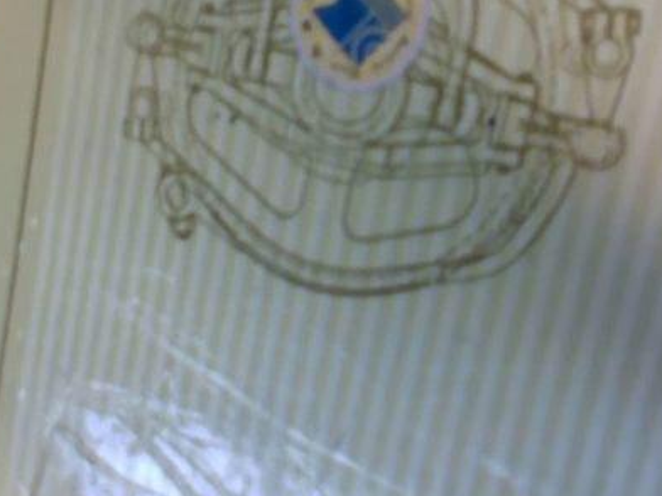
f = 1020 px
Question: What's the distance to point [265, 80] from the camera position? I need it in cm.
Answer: 13.3cm

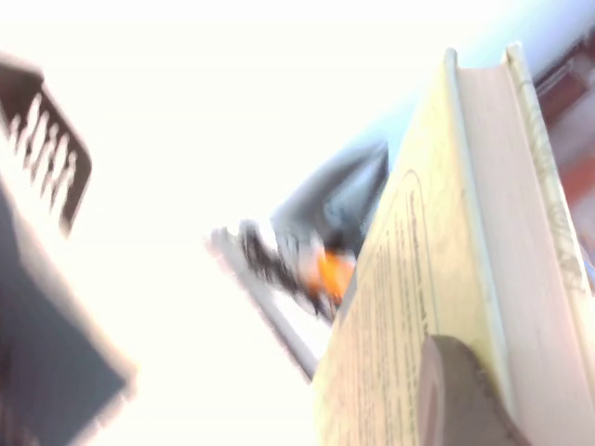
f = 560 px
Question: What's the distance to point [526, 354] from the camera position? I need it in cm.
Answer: 9.6cm

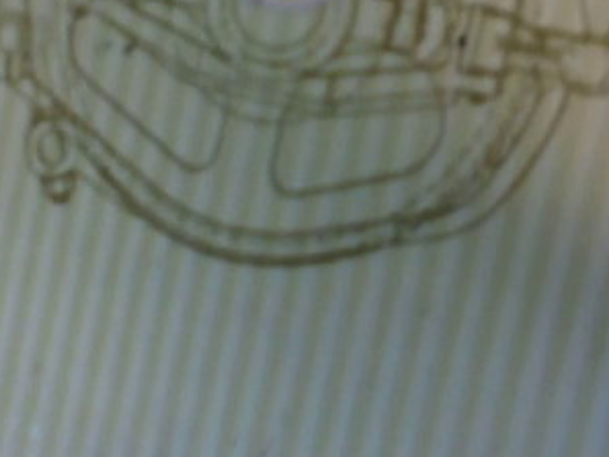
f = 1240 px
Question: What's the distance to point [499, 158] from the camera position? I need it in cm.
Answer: 11.6cm

